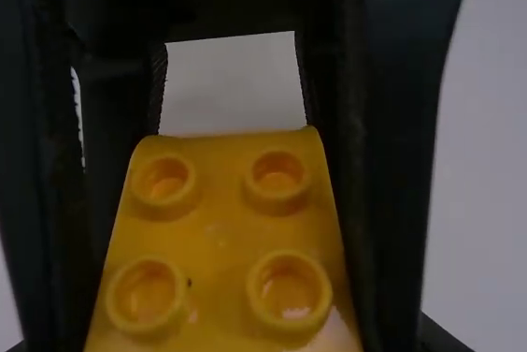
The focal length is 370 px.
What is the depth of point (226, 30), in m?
0.098
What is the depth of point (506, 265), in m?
0.109
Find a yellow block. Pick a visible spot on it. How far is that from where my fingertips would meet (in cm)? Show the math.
Where the fingertips would meet: pixel (237, 294), depth ≈ 9.5 cm
Yellow block: pixel (224, 288), depth ≈ 4.7 cm
Ahead = object depth − fingertip depth = 4.7 − 9.5 = -4.8 cm
Right of the fingertips ≈ -0.2 cm
Down from the fingertips ≈ -1.8 cm
Distance = √(ahead² + right² + down²) = √((-4.8)² + (-0.2)² + (-1.8)²) = 5.1 cm
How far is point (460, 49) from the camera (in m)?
0.181
